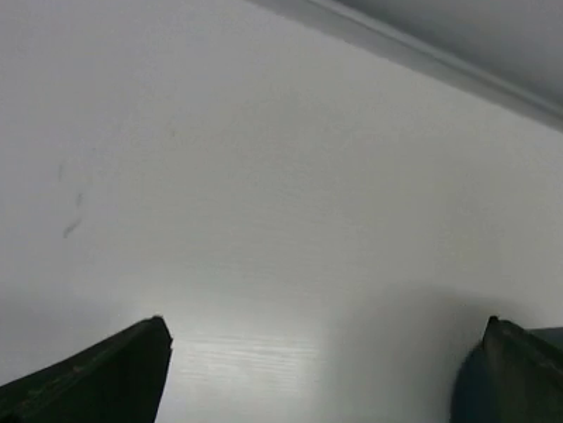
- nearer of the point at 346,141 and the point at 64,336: The point at 64,336
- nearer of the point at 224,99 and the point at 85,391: The point at 85,391
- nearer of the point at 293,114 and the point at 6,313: The point at 6,313
